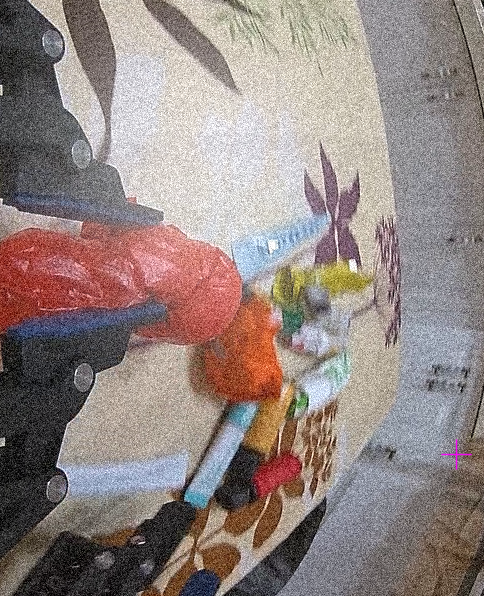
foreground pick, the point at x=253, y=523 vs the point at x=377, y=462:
the point at x=253, y=523
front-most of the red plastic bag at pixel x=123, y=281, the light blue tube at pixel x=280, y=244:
the red plastic bag
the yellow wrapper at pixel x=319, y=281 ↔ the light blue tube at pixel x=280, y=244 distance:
48 millimeters
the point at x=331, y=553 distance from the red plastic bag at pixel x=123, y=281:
682 millimeters
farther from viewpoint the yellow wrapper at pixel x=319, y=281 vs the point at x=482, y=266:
the point at x=482, y=266
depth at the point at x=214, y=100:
198 millimeters
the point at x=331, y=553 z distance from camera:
548 millimeters
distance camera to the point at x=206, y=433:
214 millimeters
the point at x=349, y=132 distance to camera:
337 millimeters
